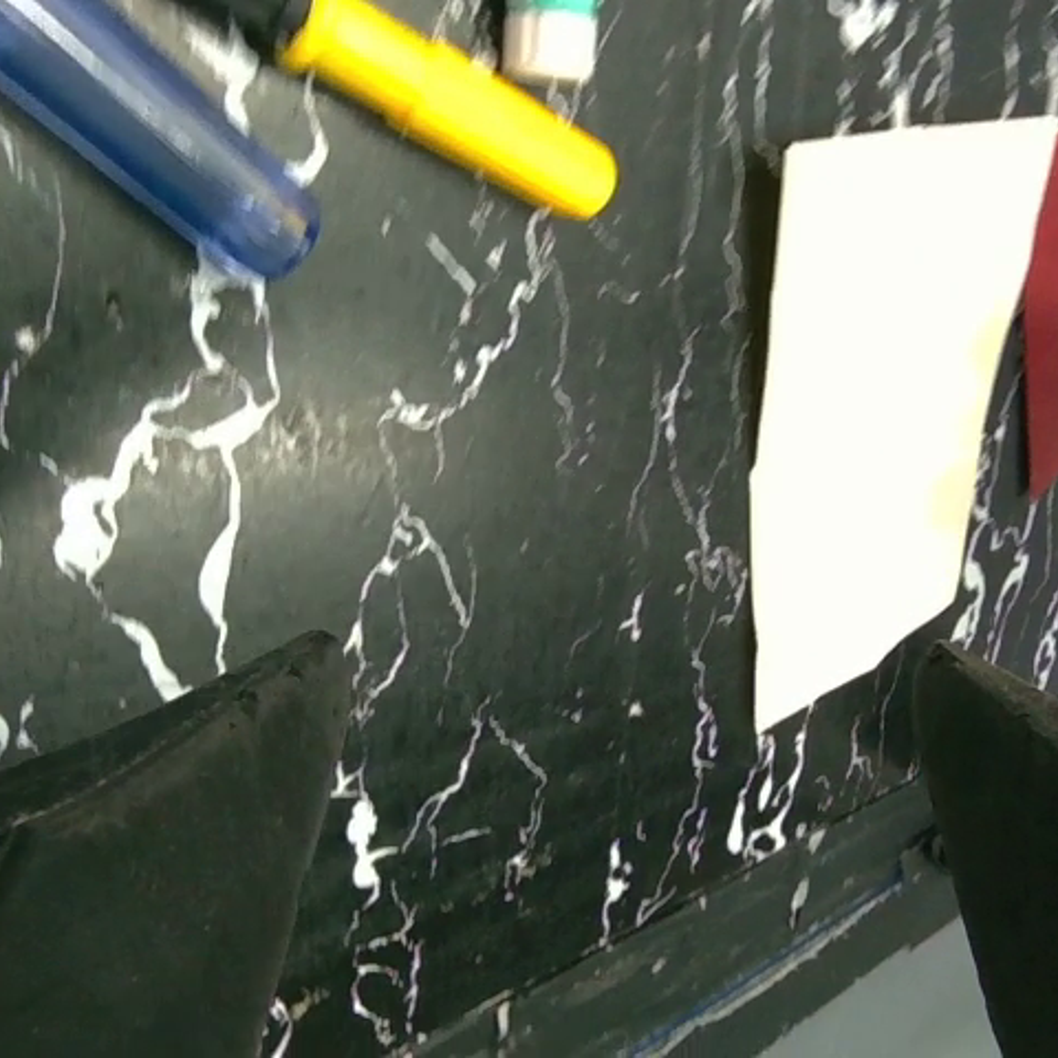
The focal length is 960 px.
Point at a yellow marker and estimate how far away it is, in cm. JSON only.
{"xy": [402, 71], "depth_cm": 18.6}
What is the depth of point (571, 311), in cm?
25.1
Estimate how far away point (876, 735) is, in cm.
43.9
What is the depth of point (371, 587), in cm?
23.7
